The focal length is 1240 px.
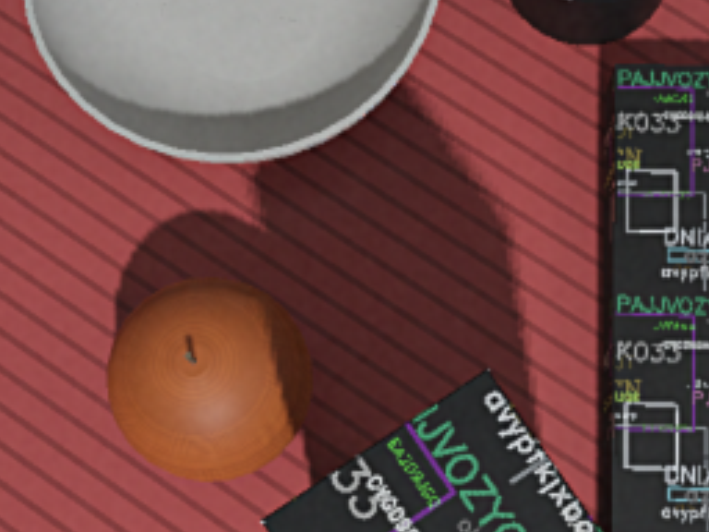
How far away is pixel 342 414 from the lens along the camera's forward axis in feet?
1.727

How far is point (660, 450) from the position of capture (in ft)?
1.590

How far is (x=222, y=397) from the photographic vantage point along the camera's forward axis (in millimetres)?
457

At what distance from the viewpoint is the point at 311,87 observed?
56.2 centimetres

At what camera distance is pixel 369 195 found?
1.811 feet

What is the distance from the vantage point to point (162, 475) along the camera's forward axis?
0.524 m

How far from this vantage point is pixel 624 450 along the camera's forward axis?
48.5cm

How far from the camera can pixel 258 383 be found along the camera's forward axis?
46.2 cm

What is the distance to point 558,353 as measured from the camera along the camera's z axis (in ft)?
1.733
